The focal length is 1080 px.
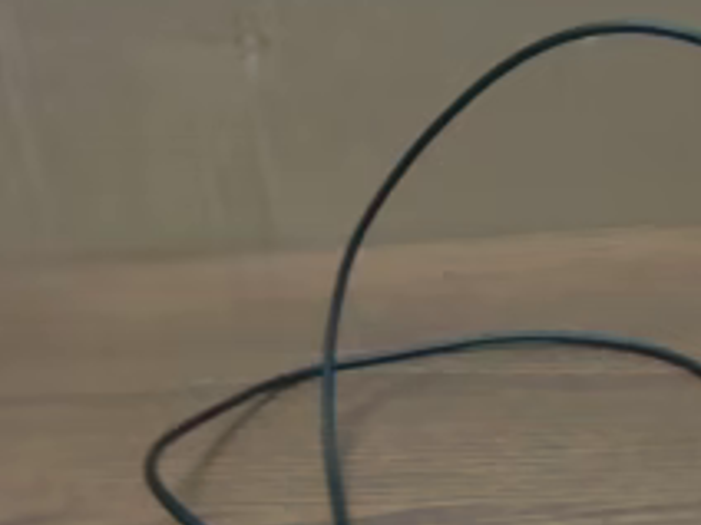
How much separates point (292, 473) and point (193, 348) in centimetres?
12.9

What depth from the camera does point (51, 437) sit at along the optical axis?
493 mm

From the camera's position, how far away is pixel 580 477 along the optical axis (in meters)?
0.41

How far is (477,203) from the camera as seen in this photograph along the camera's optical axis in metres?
0.62

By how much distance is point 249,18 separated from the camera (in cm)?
60.6

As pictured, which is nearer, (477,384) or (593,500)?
(593,500)

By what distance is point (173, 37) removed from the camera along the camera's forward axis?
619mm

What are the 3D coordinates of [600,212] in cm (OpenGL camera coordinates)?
(14.6, 2.9, -61.2)

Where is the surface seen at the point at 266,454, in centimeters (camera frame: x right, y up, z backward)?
(-3.3, -8.0, -45.5)

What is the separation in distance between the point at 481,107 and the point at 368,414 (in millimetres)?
212

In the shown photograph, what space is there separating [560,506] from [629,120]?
27.1cm

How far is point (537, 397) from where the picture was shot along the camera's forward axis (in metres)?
0.46

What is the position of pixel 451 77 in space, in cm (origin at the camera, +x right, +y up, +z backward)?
(5.8, 10.3, -59.7)

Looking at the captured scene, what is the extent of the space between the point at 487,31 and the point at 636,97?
0.09m

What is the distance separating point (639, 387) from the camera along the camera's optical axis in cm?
45.5

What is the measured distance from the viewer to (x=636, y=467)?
0.41 metres

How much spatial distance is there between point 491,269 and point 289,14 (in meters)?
0.18

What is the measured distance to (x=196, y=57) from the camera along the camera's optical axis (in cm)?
62.1

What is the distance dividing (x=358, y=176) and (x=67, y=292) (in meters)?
0.18
